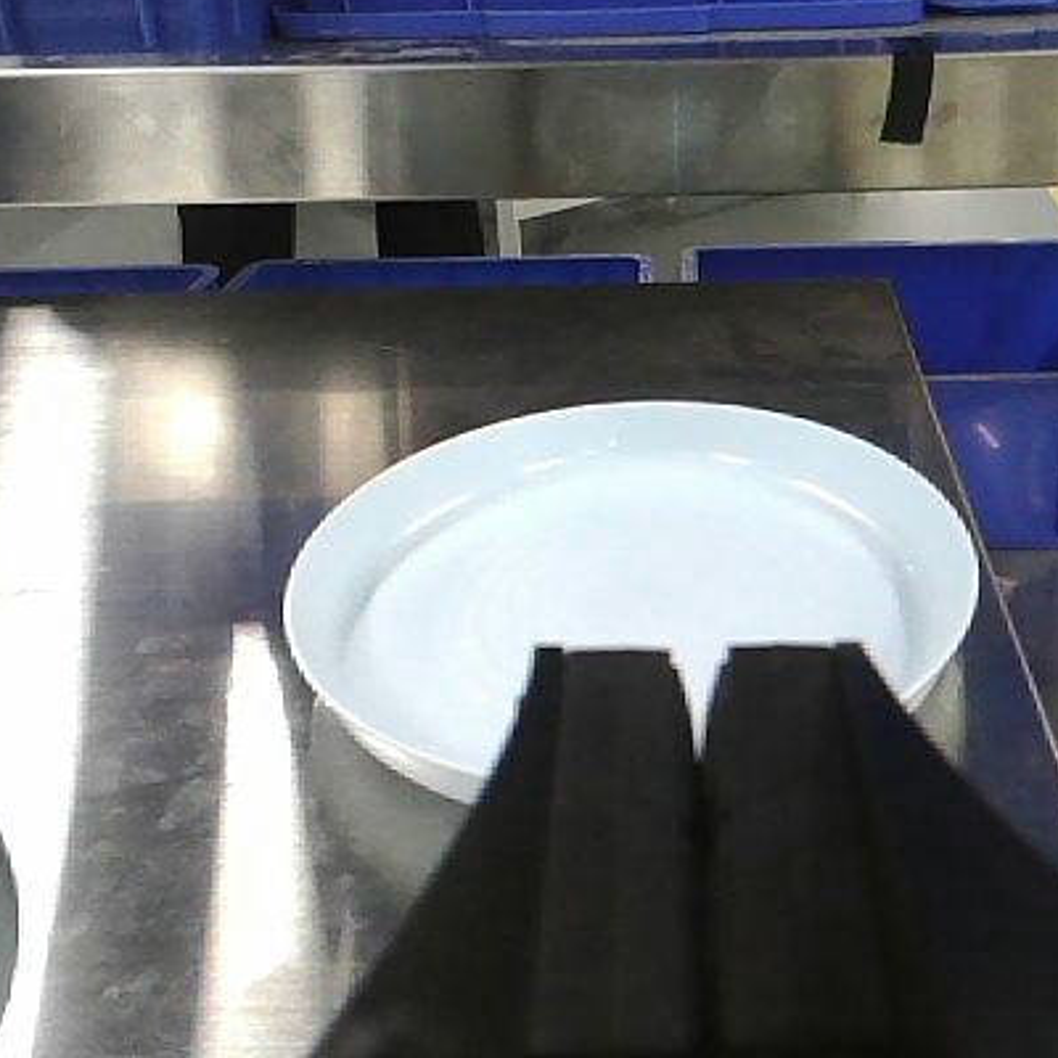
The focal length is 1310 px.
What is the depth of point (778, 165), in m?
0.56
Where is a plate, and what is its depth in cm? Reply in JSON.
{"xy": [696, 530], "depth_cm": 40.4}
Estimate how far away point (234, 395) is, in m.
0.52
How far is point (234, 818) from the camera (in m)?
0.31
